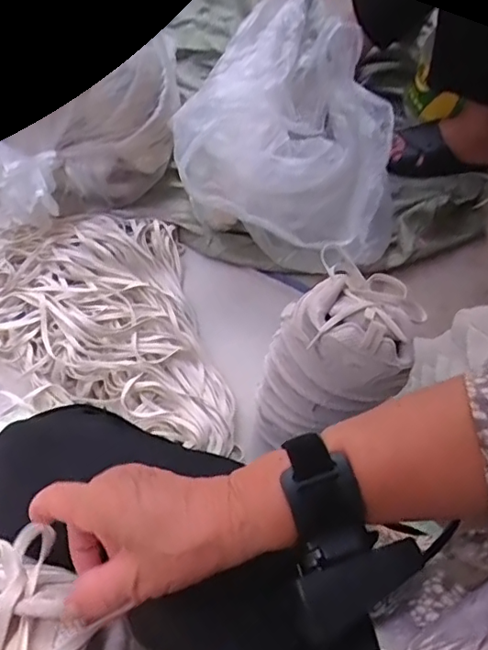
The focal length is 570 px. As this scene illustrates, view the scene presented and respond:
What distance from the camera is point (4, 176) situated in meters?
0.841

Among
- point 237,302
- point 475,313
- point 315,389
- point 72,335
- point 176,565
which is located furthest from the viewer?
point 237,302

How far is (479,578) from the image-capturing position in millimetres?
317

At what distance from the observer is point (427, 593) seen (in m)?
0.307

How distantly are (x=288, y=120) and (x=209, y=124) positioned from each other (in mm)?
143

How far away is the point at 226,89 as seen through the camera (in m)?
0.911

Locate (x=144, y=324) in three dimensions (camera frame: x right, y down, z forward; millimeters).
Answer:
(-153, -1, 866)

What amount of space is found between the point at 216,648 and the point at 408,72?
1.231m

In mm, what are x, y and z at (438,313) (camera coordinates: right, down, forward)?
(347, -19, 1017)

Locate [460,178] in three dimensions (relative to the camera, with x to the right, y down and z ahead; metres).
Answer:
(0.440, -0.297, 1.166)

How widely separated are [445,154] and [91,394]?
2.639ft

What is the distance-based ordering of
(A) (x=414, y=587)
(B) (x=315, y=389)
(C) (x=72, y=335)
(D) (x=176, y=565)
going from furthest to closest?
(C) (x=72, y=335) > (B) (x=315, y=389) > (A) (x=414, y=587) > (D) (x=176, y=565)

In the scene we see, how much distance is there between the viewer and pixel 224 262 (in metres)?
0.985

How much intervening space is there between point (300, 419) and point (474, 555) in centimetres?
33.6

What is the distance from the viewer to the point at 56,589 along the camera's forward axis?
325 mm

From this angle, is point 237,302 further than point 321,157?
Yes

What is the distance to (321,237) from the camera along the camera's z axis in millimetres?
934

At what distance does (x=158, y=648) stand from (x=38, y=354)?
1.827 feet

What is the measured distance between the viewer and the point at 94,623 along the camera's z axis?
319 millimetres

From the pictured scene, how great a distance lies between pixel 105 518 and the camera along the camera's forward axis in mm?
286

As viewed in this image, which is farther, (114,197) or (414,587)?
(114,197)

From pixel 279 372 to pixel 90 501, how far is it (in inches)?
15.31

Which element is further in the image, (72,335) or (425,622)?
(72,335)
